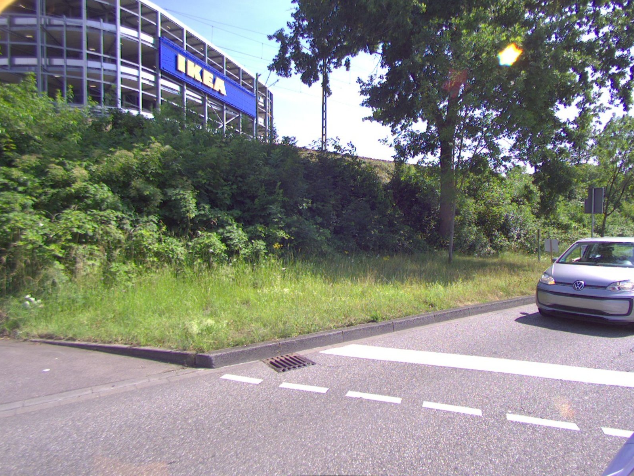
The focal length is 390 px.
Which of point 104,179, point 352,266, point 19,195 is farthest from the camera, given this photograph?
point 352,266

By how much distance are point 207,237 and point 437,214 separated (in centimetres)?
1473

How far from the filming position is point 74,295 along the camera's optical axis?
6.38m

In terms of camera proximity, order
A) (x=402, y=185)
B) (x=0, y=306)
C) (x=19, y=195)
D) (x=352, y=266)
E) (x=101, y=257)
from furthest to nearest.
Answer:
(x=402, y=185), (x=352, y=266), (x=19, y=195), (x=101, y=257), (x=0, y=306)

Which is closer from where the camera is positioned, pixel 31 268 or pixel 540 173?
pixel 31 268

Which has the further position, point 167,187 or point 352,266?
point 352,266

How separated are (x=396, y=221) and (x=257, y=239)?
9.15 meters

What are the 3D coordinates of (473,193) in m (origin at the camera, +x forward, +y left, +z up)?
(24.95, -10.12, 2.76)

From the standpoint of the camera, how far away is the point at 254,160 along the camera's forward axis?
42.2 feet

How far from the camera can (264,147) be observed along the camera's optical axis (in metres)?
14.2

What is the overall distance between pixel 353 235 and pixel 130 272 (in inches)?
319

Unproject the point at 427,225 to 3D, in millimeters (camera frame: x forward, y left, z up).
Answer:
(20175, -5758, 628)

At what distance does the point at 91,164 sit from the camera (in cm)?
913

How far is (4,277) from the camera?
6969 mm

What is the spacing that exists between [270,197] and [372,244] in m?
4.48

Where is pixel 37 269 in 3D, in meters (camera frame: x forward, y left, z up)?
(6.79, 4.65, -0.51)

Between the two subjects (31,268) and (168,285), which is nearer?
(31,268)

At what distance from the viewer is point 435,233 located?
1883cm

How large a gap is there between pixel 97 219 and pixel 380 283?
611cm

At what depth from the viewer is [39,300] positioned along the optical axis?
6306 millimetres

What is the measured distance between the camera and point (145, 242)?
793 centimetres

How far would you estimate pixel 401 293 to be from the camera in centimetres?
791

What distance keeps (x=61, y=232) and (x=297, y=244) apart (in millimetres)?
5498
